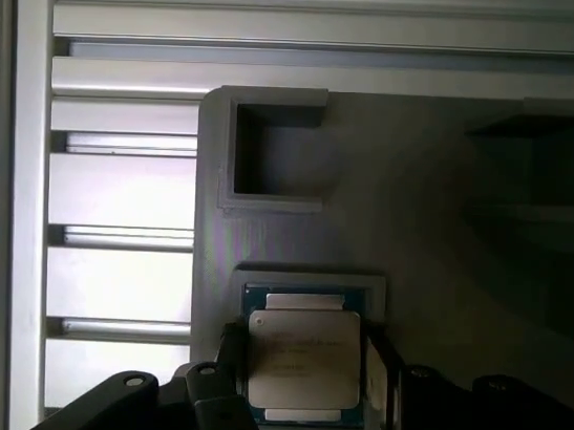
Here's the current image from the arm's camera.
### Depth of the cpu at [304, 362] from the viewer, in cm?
15.7

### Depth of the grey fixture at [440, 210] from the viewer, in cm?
16.8

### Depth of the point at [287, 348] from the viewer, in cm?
15.7

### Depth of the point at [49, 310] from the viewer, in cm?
17.3

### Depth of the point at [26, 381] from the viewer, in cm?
17.3

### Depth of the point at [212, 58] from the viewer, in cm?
17.1

